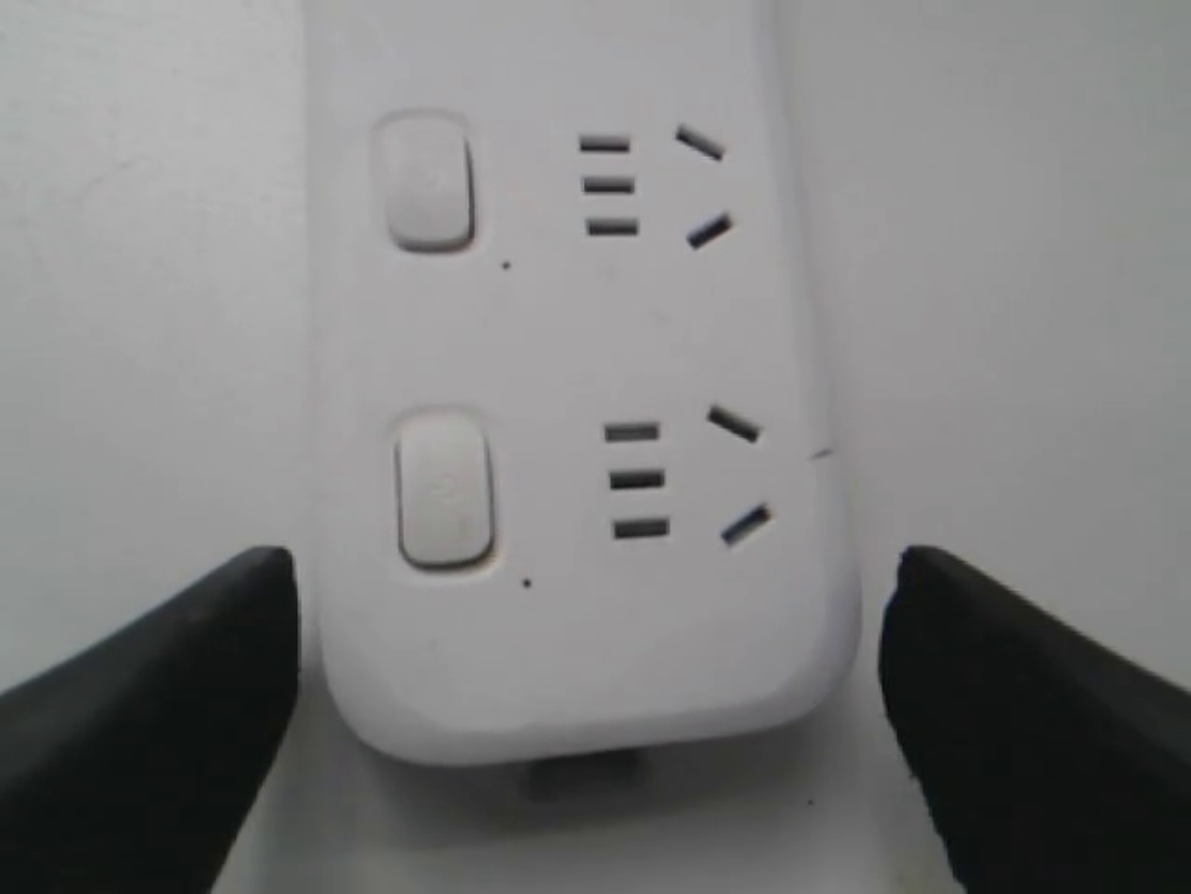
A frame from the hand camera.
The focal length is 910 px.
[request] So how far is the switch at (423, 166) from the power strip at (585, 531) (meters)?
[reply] 0.055
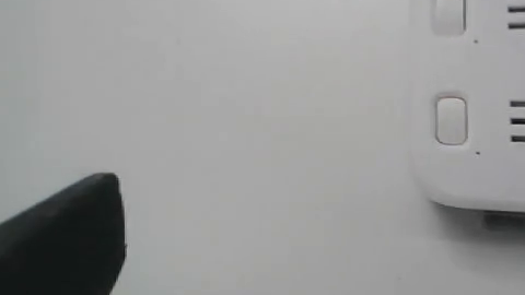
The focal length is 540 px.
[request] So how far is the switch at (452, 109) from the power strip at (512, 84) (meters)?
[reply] 0.024
